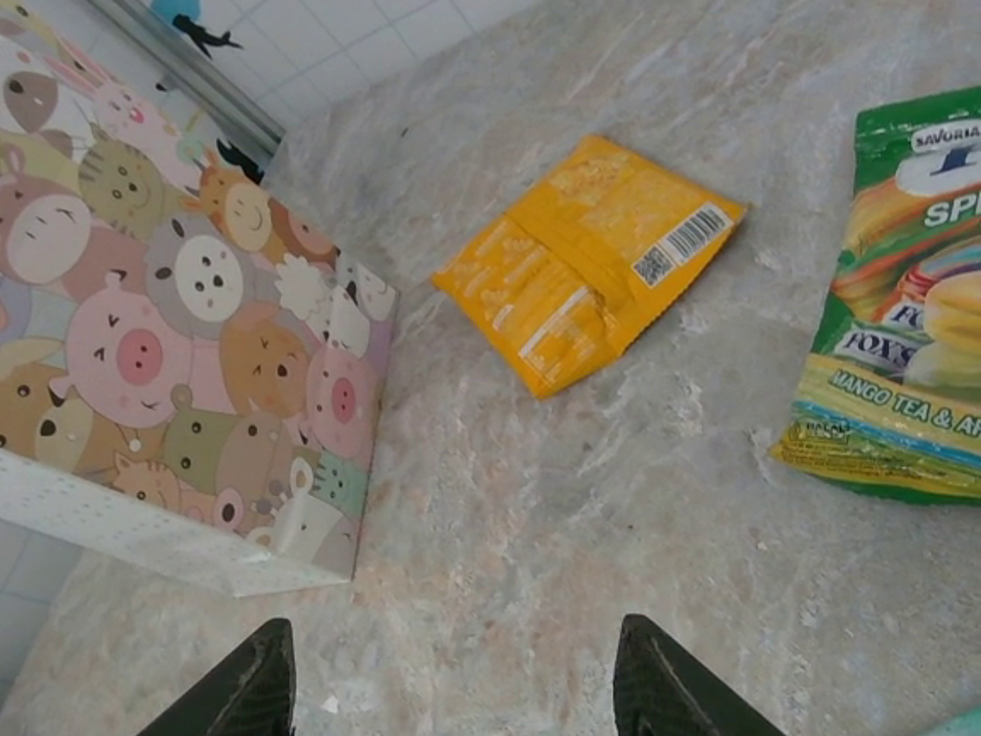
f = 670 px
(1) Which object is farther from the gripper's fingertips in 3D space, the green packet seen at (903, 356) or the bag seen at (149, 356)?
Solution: the bag
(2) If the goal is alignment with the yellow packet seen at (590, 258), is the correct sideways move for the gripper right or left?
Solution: right
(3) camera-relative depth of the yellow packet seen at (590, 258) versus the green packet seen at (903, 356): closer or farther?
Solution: farther
